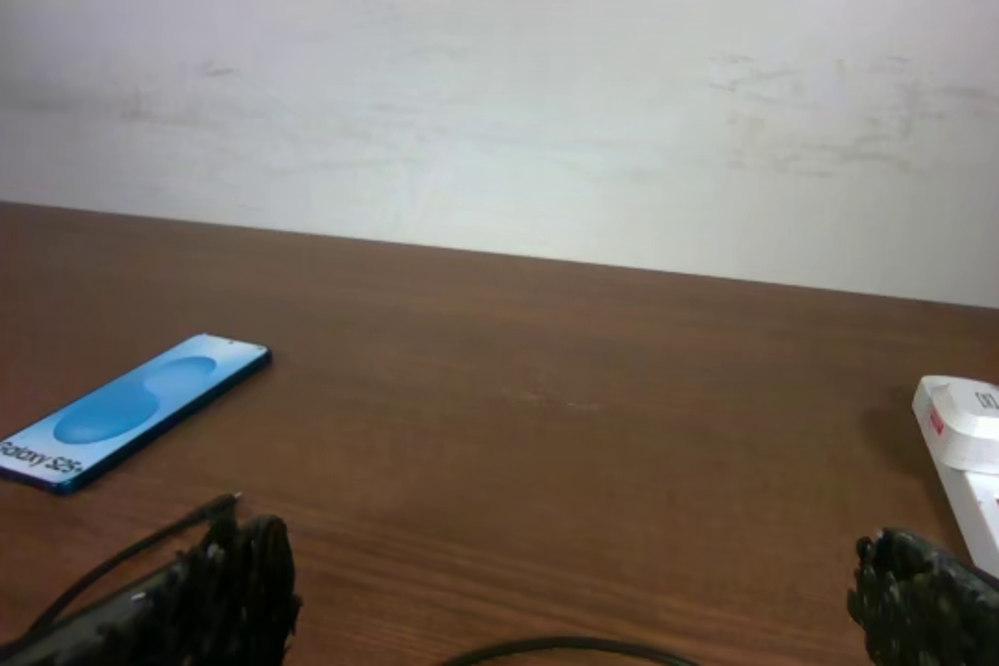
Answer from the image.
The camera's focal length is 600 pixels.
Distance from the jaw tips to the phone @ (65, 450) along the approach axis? Approximately 8.6 inches.
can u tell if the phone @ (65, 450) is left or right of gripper Left, I think.
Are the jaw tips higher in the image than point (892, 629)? Yes.
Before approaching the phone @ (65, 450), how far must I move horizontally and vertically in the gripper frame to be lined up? You'd move 12.2 inches left and 5.5 inches down.
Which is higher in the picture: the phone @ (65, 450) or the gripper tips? In the picture, the phone @ (65, 450) appears higher than the gripper tips.
